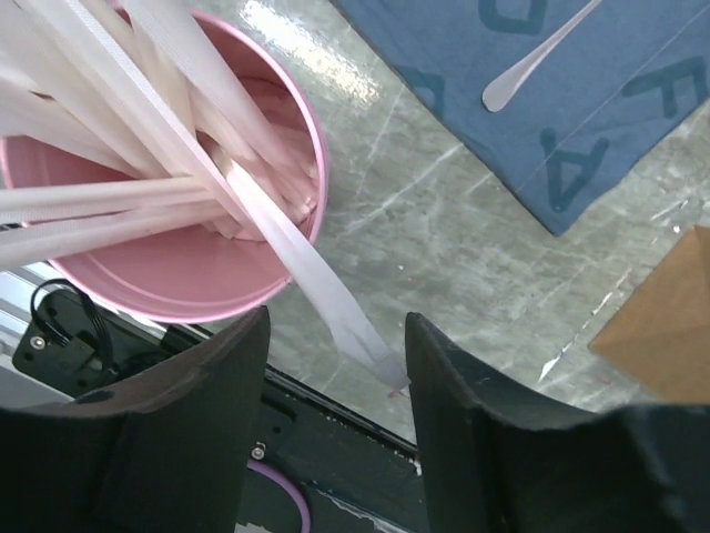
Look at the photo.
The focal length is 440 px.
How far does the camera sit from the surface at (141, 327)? It's roughly 0.317 m from the lens.
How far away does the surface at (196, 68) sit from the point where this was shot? The camera is 0.125 m from the surface at (196, 68).
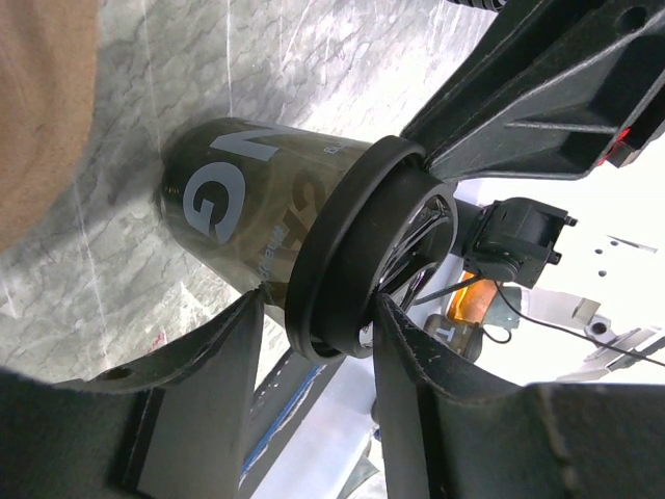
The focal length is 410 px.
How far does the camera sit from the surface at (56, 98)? It's roughly 0.069 m from the lens.
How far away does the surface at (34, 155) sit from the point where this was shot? The camera is 0.070 m from the surface at (34, 155).
